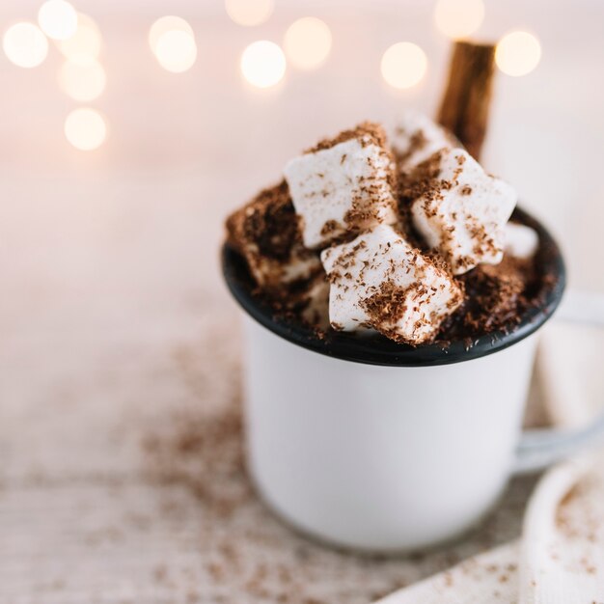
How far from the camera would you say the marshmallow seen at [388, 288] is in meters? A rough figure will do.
0.24
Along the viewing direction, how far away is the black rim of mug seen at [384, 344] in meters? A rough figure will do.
0.25
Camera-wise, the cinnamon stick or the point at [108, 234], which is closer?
cinnamon stick
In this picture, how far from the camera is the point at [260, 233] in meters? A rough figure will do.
0.27
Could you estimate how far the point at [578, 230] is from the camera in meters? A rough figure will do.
0.39
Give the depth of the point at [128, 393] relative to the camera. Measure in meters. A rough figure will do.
0.36
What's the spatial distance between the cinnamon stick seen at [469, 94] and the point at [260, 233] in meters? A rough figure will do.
0.08
